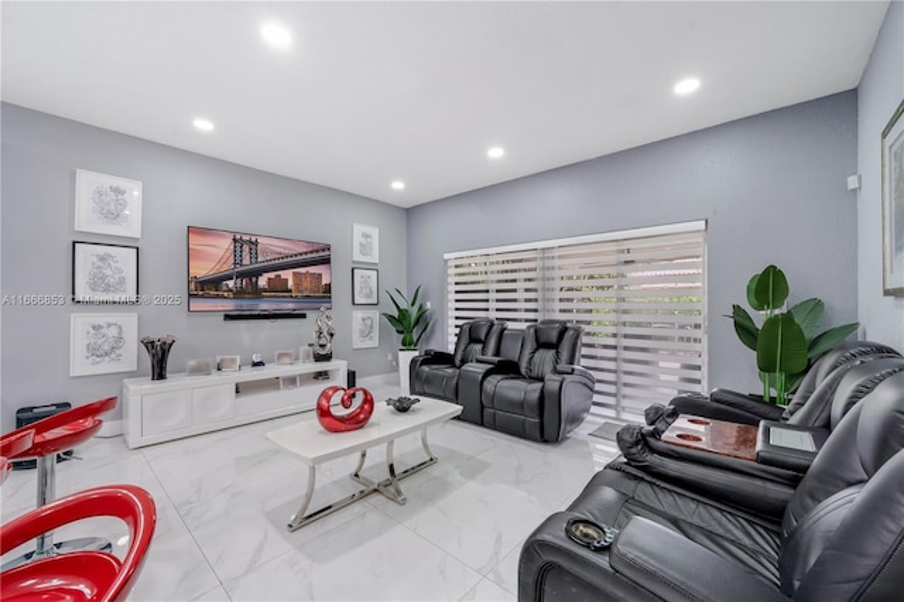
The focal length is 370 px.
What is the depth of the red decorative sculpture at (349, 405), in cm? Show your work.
Edge pixels: (315, 409), (373, 409)
Actual size ~ 36.7 cm
Size in the image = 373 - 315 = 58 px
Depth = focal length * actual size / size in the image = 370 * 36.7 / 58 = 234.1 cm
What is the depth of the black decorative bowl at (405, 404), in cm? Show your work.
Edge pixels: (385, 401), (420, 401)
Actual size ~ 26.1 cm
Size in the image = 420 - 385 = 35 px
Depth = focal length * actual size / size in the image = 370 * 26.1 / 35 = 275.9 cm
